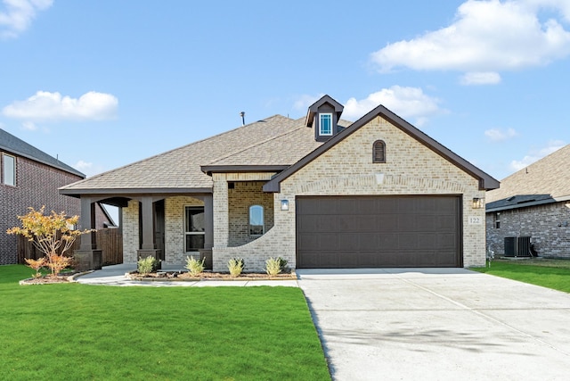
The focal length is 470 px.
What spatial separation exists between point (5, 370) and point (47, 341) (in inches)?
43.3

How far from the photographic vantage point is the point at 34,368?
18.2 feet

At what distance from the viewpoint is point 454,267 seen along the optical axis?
1650 cm

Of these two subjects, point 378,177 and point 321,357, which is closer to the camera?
point 321,357

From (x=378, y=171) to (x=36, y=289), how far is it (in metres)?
11.0

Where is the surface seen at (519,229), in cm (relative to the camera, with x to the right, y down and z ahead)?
(1208, 202, 2442)

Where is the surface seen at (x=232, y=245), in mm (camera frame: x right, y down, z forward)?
(-2070, 2194, 18844)

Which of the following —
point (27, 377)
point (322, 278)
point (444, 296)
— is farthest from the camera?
point (322, 278)

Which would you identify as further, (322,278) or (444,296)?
(322,278)

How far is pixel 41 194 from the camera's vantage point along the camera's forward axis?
26.2m

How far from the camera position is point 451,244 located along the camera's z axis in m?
16.5

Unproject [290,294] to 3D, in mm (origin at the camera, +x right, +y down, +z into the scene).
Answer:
(131, 2333, 10711)

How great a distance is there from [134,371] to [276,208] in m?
11.0

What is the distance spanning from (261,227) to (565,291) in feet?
35.5

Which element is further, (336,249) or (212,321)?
(336,249)

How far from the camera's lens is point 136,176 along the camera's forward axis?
1805cm

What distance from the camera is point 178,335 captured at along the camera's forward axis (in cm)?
688

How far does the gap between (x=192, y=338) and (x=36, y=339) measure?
219cm

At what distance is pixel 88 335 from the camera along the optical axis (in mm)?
6852

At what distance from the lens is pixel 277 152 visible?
17.8 m

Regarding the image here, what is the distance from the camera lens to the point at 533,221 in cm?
2309

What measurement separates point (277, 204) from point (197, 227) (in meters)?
5.29

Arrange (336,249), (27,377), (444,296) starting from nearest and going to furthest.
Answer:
(27,377), (444,296), (336,249)
